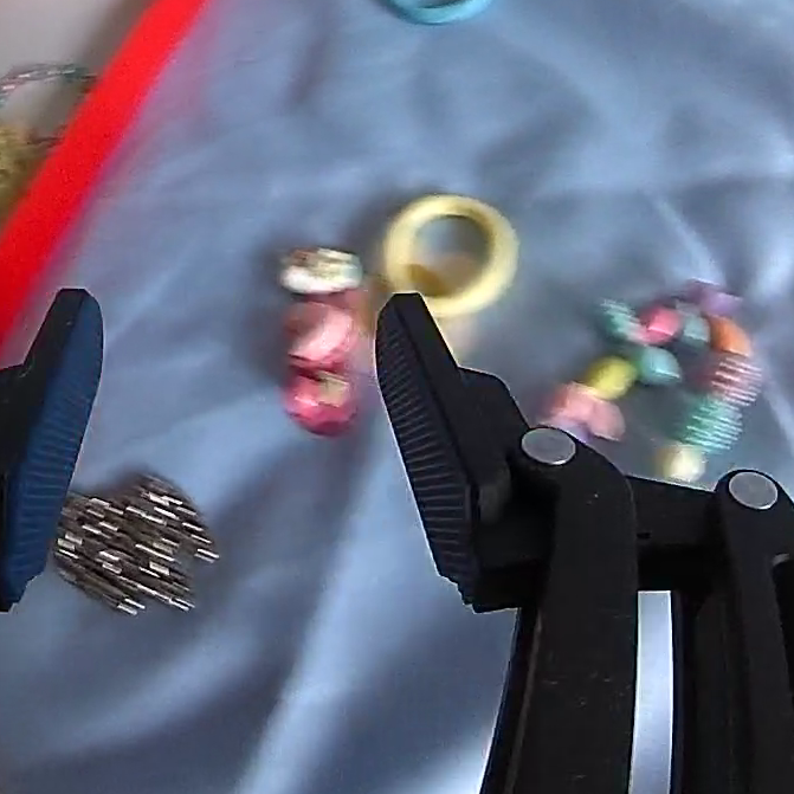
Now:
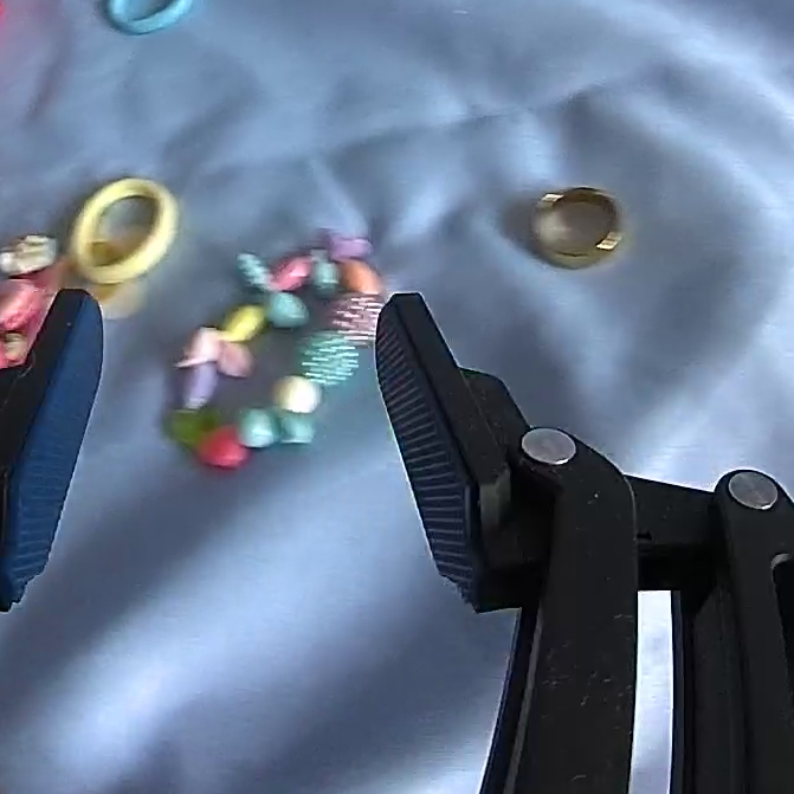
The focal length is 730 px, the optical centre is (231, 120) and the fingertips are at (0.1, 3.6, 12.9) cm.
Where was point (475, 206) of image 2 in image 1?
out of view
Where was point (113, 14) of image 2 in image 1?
out of view
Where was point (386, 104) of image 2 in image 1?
[729, 146]
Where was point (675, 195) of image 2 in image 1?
out of view
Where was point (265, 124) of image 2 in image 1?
[600, 151]
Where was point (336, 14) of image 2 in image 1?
[664, 38]
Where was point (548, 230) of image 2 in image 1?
out of view
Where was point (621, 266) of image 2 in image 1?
out of view
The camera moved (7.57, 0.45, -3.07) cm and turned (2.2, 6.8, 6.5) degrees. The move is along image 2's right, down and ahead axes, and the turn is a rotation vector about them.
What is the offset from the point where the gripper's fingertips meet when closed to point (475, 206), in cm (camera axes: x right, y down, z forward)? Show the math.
Same point in image 1: out of view, so can't triangulate
Estimated depth ≈ 18.6 cm
Right of the camera ≈ 6.5 cm
Down from the camera ≈ 2.3 cm
Offset = (right, down, depth) - fingertips = (6.5, 2.3, 18.6) - (0.1, 3.6, 12.9) = (6.4, -1.3, 5.7) cm
Between the fingers? no
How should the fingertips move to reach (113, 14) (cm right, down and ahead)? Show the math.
Same point in image 1: out of view, so can't triangulate
Estimated depth ≈ 31.1 cm
Right of the camera = (x - centre x) · depth / focal length = (113 - 231) · 31.1 / 730 = -5.0 cm
Down from the camera = (y - centre y) · depth / focal length = (14 - 120) · 31.1 / 730 = -4.5 cm
Offset = (right, down, depth) - fingertips = (-5.0, -4.5, 31.1) - (0.1, 3.6, 12.9) = (-5.1, -8.1, 18.2) cm
Between the fingers? no
